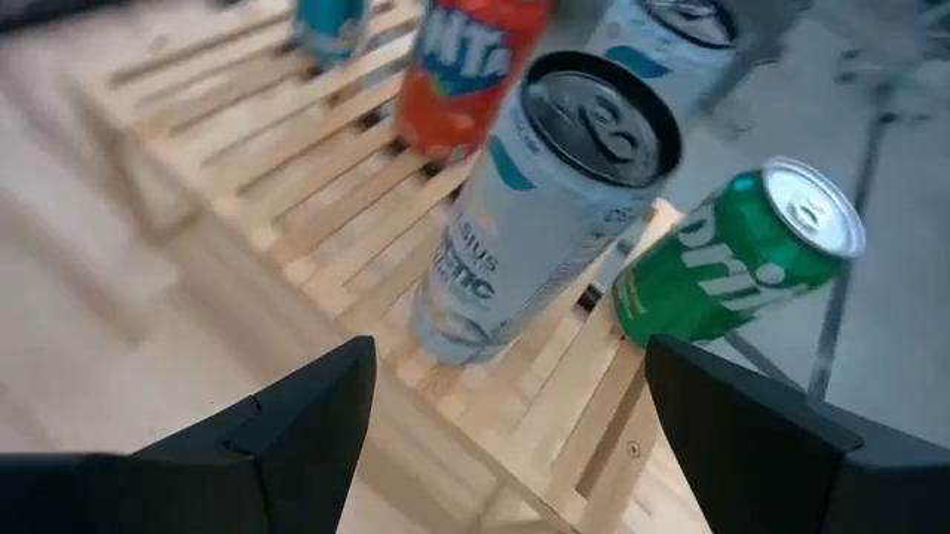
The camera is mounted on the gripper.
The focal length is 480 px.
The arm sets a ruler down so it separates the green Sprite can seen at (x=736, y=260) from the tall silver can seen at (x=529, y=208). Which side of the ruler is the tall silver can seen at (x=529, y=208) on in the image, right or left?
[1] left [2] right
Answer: 1
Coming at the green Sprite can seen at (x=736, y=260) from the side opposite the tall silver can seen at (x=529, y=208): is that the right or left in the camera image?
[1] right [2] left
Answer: 1
